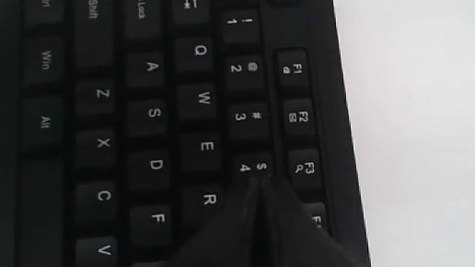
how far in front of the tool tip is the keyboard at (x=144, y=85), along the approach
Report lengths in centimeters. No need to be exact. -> Along the gripper's pointing direction, the keyboard at (x=144, y=85) lies ahead of the fingertips by 7 centimeters.
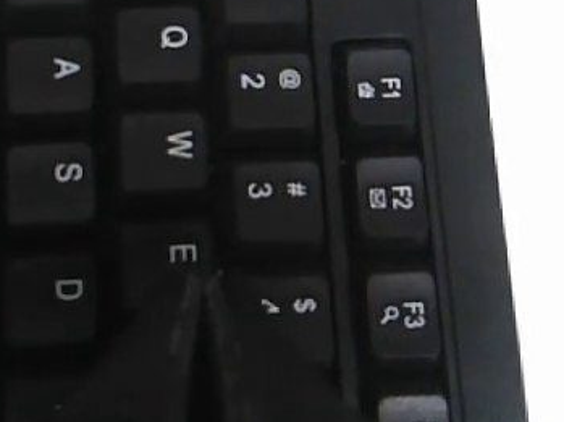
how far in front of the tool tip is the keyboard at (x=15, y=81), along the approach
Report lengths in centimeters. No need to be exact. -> Along the gripper's pointing direction, the keyboard at (x=15, y=81) lies ahead of the fingertips by 3 centimeters.
